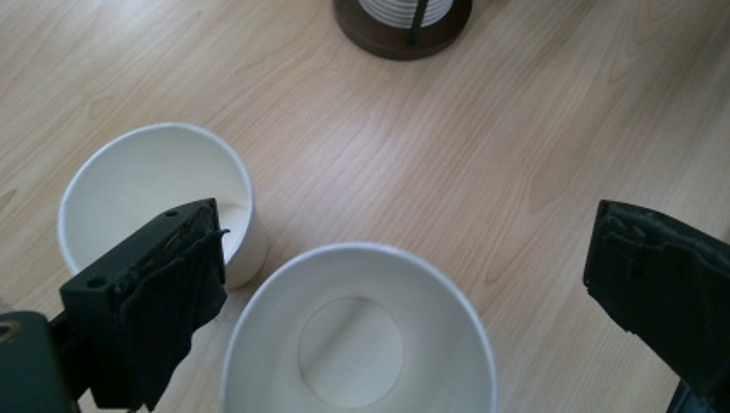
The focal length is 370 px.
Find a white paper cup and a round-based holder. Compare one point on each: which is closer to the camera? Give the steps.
White paper cup: at (167, 166), depth: about 17.2 cm
Round-based holder: at (386, 40), depth: about 26.7 cm
Comparison: 17.2 < 26.7
Closer to the camera: white paper cup
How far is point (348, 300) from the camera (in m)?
0.223
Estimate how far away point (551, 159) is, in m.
0.259
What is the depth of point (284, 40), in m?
0.276
